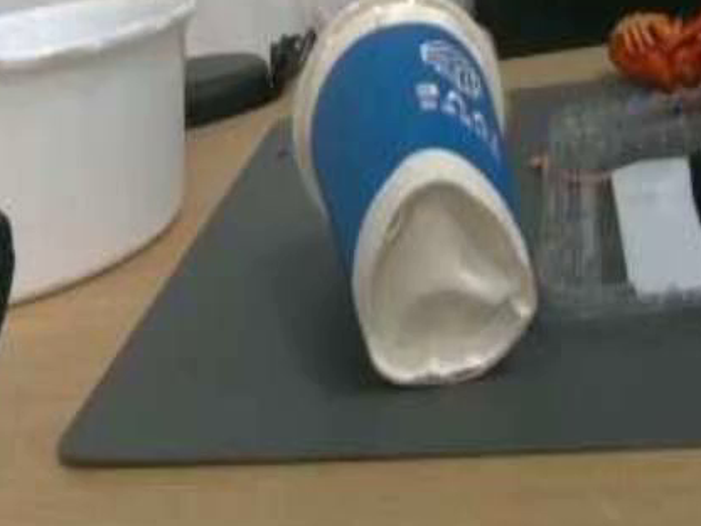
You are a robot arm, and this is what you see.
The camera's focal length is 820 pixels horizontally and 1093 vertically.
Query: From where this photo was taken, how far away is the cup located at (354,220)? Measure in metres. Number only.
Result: 0.279
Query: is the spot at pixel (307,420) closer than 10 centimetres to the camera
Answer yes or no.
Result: no
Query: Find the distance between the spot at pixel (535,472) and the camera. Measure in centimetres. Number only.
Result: 24.1
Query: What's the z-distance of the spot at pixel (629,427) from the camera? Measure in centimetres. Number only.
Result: 25.2
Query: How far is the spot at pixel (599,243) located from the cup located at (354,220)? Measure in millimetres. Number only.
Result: 124
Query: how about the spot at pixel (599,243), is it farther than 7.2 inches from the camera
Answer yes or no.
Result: yes
